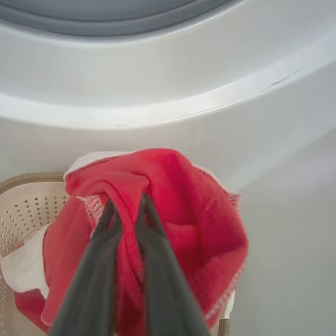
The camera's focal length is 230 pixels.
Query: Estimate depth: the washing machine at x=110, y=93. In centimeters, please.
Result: 22.6 cm
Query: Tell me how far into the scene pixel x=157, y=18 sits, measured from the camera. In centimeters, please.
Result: 17.5 cm
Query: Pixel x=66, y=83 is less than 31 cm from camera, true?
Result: yes
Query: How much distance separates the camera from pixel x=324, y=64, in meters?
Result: 0.210 m
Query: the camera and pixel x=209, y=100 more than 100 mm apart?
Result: yes
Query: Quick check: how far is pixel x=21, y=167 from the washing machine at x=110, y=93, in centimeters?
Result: 17.0 cm
